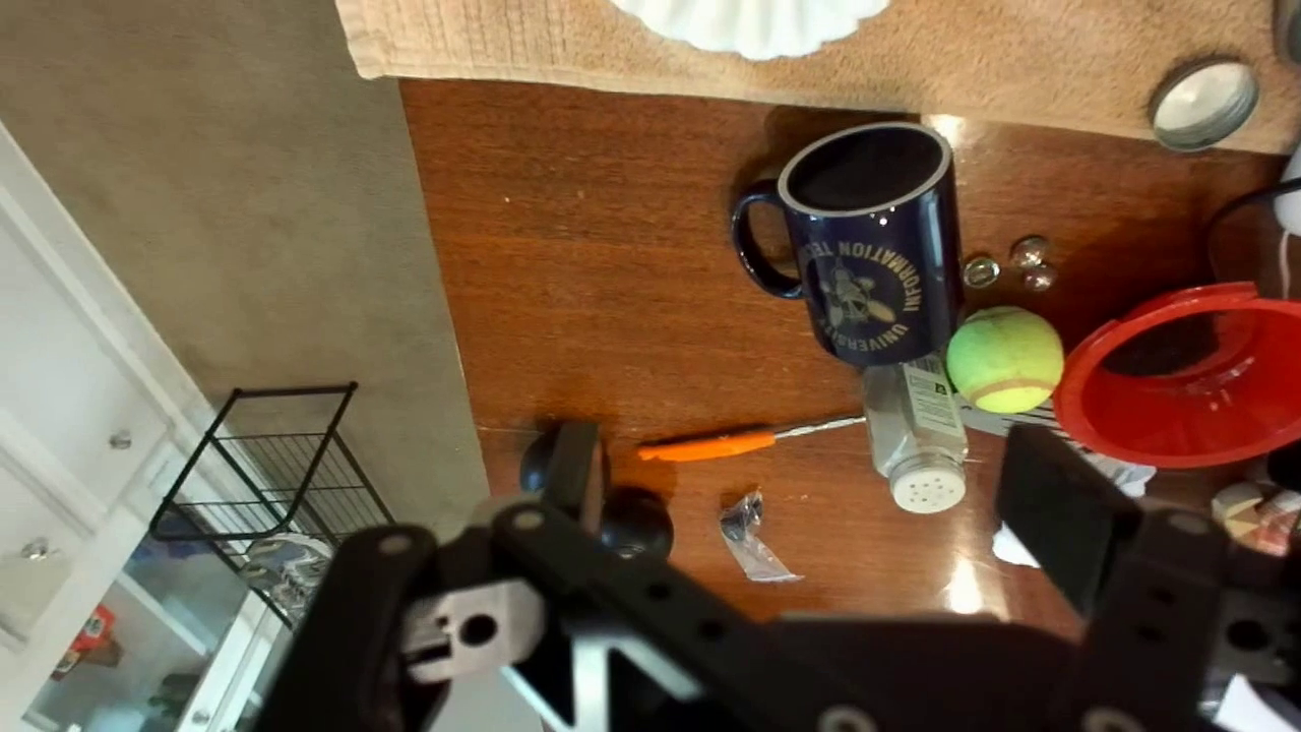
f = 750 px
the navy mug width = 122 mm.
closest to lens, the wooden tabletop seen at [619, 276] or the navy mug = The navy mug.
